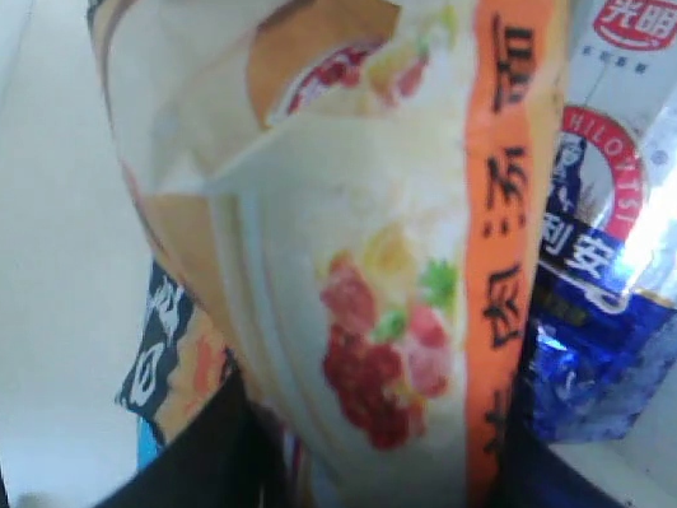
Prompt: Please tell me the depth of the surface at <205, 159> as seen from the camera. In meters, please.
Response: 0.070 meters.

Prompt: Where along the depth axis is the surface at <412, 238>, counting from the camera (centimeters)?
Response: 6.5 centimeters.

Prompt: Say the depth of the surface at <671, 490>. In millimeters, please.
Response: 145 millimeters.

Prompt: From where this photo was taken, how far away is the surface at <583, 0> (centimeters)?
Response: 12.8 centimeters.

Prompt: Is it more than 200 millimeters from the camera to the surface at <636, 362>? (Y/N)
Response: N.

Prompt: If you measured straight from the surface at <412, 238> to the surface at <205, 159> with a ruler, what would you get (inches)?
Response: 1.0 inches.

